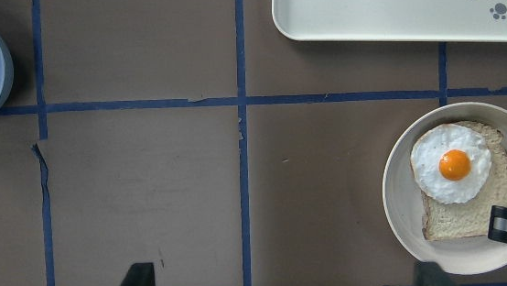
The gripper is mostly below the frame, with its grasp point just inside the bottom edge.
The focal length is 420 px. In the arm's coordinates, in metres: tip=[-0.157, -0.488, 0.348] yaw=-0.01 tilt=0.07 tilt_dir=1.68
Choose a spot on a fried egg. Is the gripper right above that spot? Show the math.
Fried egg: pixel (451, 155)
Going straight down, the gripper lands at: (260, 156)
Error right in the image ~ 0.215 m
Error up in the image ~ 0.004 m
Image right, in the arm's axes = (cos(yaw), sin(yaw)) = (cos(-0.01), sin(-0.01)) = (1.000, -0.010)
Image up, in the arm's axes = (-sin(yaw), cos(yaw)) = (0.010, 1.000)
Move = error right * image right + error up * image up = 0.215 * (1.000, -0.010) + 0.004 * (0.010, 1.000) = (0.215, 0.002) m
Target = tip + move = (-0.157, -0.488) + (0.215, 0.002) = (0.058, -0.486) m
Distance to move = sqrt(0.215**2 + 0.002**2) = 0.215 m
Lined up (within 0.02 m)? 0.215 >= 0.02, so no
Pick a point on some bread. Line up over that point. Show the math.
Bread: pixel (456, 220)
Going straight down, the gripper lands at: (260, 156)
Error right in the image ~ 0.229 m
Error up in the image ~ -0.075 m
Image right, in the arm's axes = (cos(yaw), sin(yaw)) = (cos(-0.01), sin(-0.01)) = (1.000, -0.010)
Image up, in the arm's axes = (-sin(yaw), cos(yaw)) = (0.010, 1.000)
Move = error right * image right + error up * image up = 0.229 * (1.000, -0.010) + (-0.075) * (0.010, 1.000) = (0.228, -0.077) m
Target = tip + move = (-0.157, -0.488) + (0.228, -0.077) = (0.071, -0.565) m
Distance to move = sqrt(0.228**2 + (-0.077)**2) = 0.241 m
Lined up already (within 0.02 m)? 0.241 >= 0.02, so no
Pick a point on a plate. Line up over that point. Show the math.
Plate: pixel (469, 256)
Going straight down, the gripper lands at: (260, 156)
Error right in the image ~ 0.248 m
Error up in the image ~ -0.120 m
Image right, in the arm's axes = (cos(yaw), sin(yaw)) = (cos(-0.01), sin(-0.01)) = (1.000, -0.010)
Image up, in the arm's axes = (-sin(yaw), cos(yaw)) = (0.010, 1.000)
Move = error right * image right + error up * image up = 0.248 * (1.000, -0.010) + (-0.120) * (0.010, 1.000) = (0.247, -0.122) m
Target = tip + move = (-0.157, -0.488) + (0.247, -0.122) = (0.090, -0.610) m
Distance to move = sqrt(0.247**2 + (-0.122)**2) = 0.275 m
Lined up already (within 0.02 m)? 0.275 >= 0.02, so no
